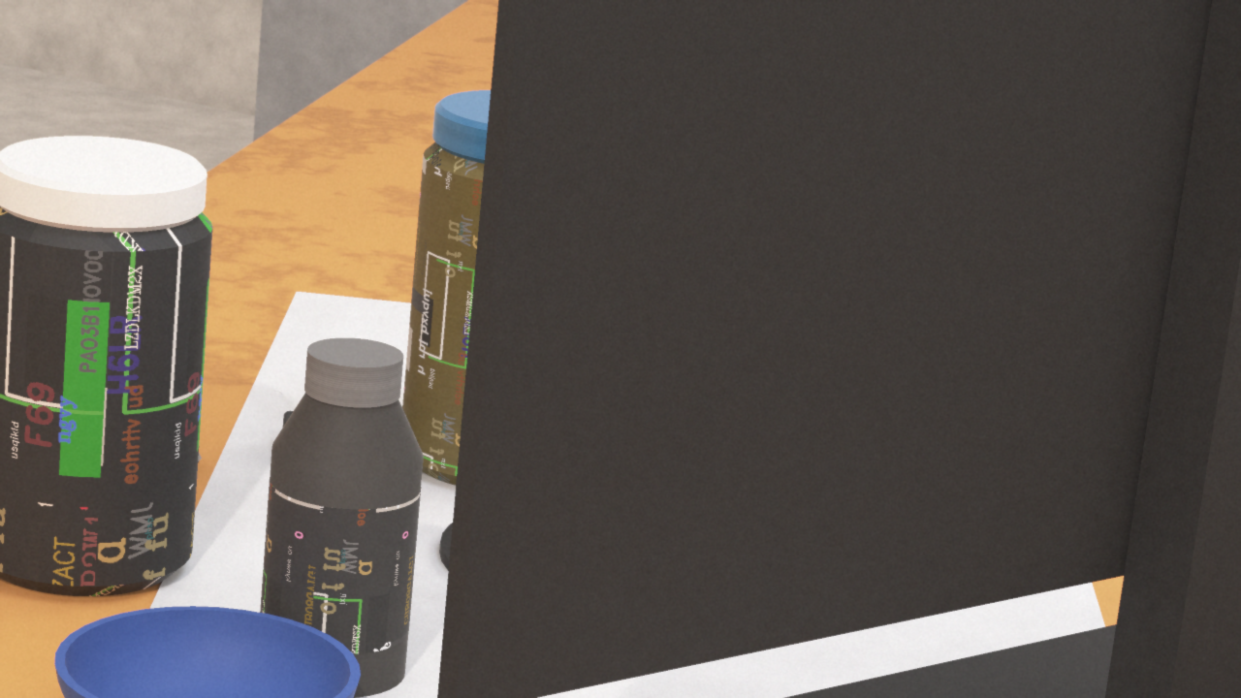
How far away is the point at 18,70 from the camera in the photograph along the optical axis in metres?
5.371

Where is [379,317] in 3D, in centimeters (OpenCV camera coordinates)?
(-10.5, -1.4, 140.5)

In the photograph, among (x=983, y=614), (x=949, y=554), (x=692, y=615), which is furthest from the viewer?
(x=983, y=614)

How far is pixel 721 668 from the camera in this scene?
106.3 centimetres

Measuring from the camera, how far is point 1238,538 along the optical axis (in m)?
0.951

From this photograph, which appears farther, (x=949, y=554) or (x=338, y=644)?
(x=338, y=644)

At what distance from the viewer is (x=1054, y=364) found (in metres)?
0.919

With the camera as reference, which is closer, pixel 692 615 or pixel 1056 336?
pixel 692 615

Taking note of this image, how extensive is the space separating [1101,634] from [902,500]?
0.740ft

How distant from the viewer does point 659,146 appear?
2.642 ft

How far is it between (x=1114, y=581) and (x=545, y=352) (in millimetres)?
435

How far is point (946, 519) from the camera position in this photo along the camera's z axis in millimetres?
910

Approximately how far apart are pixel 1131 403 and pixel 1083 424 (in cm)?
2.0

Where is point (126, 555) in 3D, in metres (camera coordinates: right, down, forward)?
(-0.163, 0.068, 1.063)

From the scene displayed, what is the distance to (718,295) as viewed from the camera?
83.2 cm

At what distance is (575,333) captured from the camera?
0.806m

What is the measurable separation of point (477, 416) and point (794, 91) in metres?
0.119
